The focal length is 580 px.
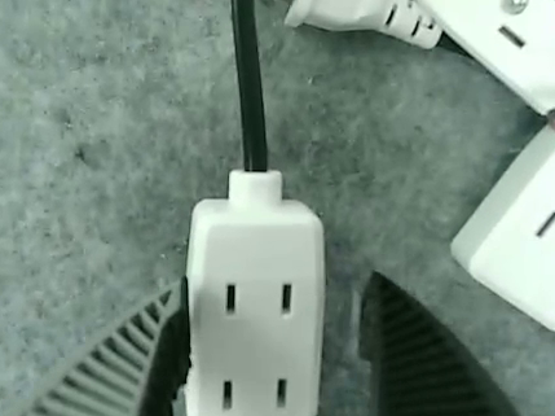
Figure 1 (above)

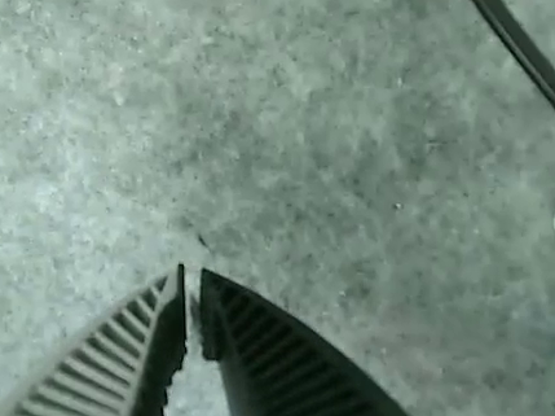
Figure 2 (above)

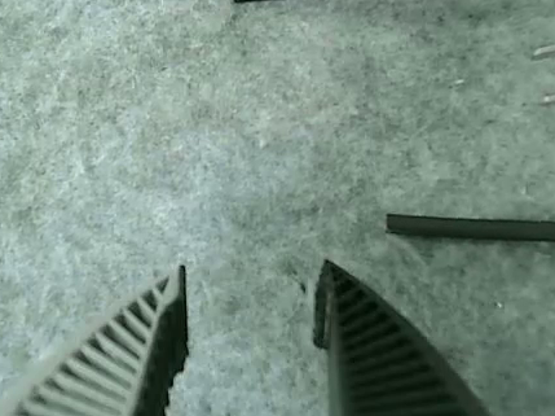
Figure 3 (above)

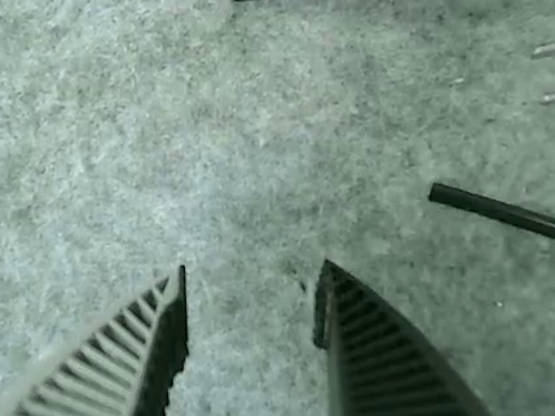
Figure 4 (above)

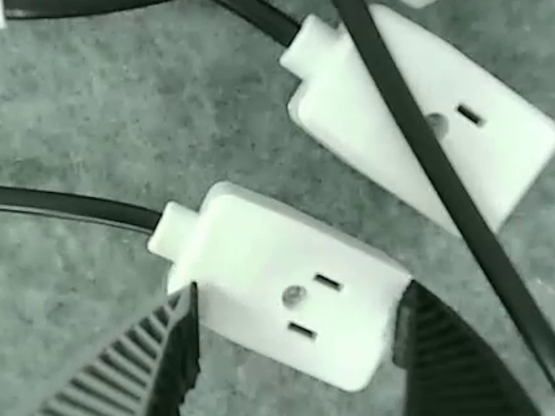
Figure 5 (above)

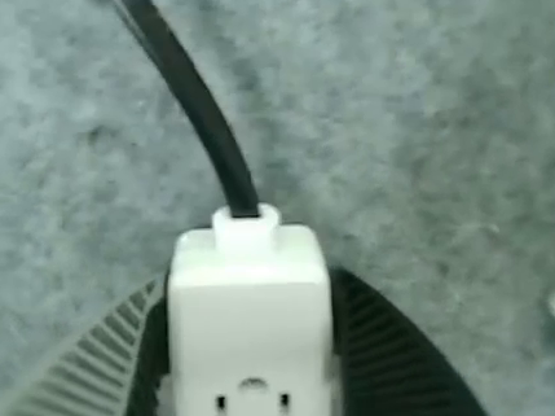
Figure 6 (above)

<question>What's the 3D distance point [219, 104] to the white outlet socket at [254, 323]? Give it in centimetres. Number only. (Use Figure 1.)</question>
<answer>5.9</answer>
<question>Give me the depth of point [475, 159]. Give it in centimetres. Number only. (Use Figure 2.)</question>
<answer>14.2</answer>
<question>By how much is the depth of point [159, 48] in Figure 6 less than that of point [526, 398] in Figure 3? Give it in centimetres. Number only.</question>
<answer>6.2</answer>
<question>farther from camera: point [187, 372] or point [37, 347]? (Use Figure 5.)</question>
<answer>point [37, 347]</answer>
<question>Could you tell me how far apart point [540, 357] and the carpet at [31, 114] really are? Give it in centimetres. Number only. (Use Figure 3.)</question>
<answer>15.6</answer>
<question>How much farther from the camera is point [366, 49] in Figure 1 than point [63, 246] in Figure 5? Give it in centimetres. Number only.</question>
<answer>2.9</answer>
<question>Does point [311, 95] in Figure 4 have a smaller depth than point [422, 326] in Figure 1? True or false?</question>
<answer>False</answer>
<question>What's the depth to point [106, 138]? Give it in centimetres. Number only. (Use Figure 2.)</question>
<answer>15.1</answer>
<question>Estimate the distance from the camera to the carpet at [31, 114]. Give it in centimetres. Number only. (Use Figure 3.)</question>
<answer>17.5</answer>
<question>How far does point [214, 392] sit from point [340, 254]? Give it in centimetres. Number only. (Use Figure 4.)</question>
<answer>4.9</answer>
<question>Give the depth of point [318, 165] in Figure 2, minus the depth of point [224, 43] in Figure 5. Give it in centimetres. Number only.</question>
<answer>2.3</answer>
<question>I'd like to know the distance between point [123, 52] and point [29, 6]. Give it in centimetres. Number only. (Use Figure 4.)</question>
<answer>3.7</answer>
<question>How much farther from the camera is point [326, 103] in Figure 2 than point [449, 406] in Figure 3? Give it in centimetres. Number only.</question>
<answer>5.2</answer>
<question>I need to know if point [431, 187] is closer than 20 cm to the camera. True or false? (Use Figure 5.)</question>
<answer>True</answer>
